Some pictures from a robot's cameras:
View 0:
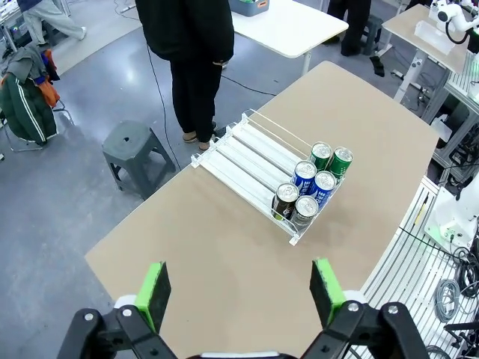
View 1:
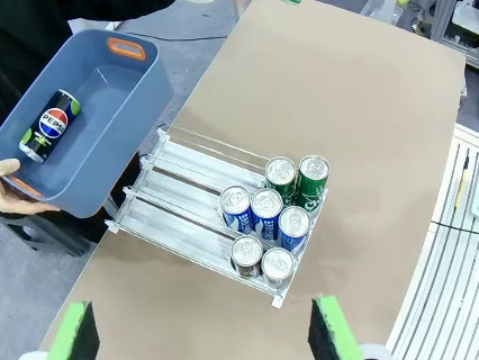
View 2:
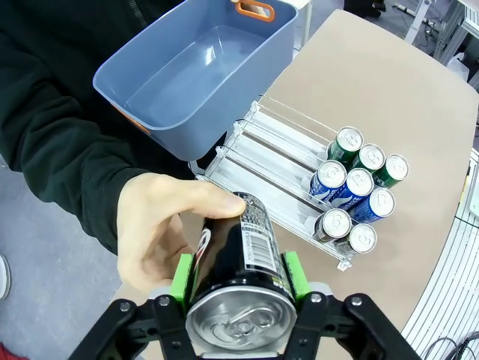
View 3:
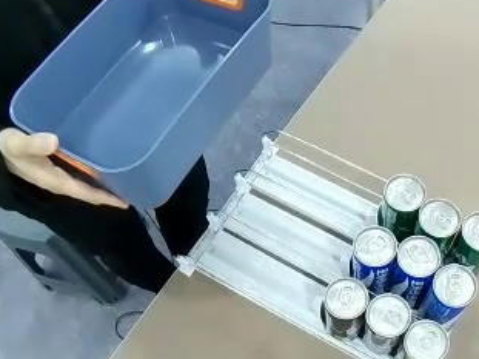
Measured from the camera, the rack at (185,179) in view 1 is 2.7 feet away.
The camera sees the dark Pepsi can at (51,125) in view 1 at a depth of 2.0 feet.
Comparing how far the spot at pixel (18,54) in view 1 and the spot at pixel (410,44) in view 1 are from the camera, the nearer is the spot at pixel (18,54) in view 1.
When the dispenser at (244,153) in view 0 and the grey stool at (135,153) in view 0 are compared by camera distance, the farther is the grey stool.
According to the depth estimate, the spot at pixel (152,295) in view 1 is 2.4 feet from the camera.
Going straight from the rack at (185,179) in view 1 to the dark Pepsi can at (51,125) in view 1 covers 1.0 feet.
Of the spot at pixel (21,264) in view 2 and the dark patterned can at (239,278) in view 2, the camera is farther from the spot at pixel (21,264) in view 2.
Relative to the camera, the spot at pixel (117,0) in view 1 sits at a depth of 2.2 feet.
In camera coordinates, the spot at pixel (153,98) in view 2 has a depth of 1.4 feet.
